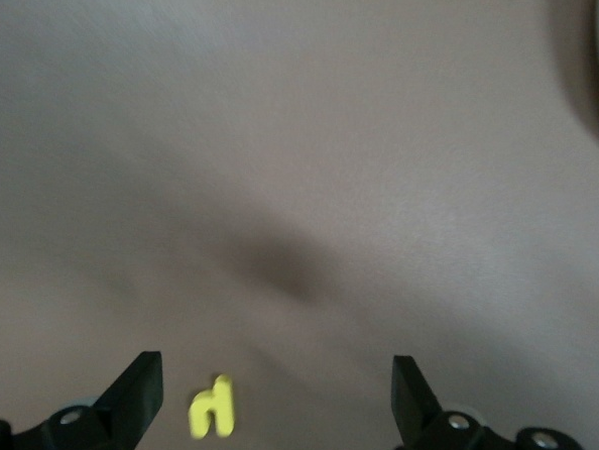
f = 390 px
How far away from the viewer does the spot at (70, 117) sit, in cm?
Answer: approximately 19.7 cm
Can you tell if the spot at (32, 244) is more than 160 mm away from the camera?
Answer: yes
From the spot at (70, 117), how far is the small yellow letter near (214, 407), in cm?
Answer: approximately 17.3 cm
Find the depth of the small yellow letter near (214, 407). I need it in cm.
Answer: approximately 22.0 cm
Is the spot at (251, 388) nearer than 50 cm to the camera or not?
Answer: yes
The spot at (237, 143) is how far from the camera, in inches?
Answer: approximately 7.9 in
